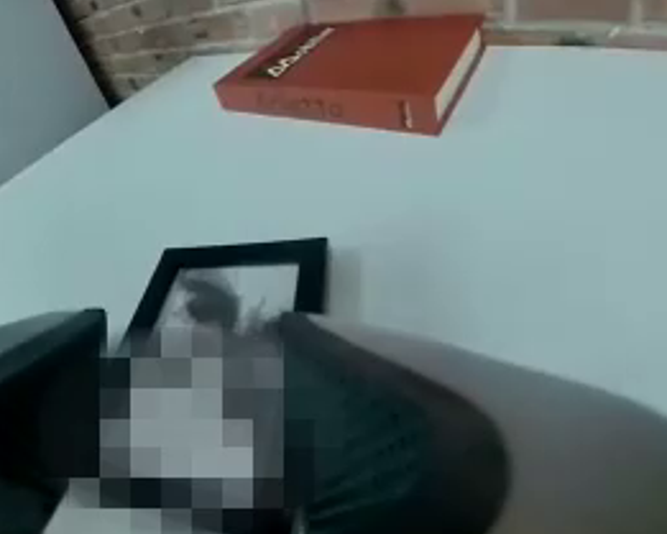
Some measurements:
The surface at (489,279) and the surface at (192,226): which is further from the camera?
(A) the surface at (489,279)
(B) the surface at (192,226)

(B) the surface at (192,226)

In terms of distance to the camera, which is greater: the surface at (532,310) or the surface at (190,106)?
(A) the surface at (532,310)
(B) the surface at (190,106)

(B) the surface at (190,106)

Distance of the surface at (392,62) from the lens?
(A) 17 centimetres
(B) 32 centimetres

(B) 32 centimetres

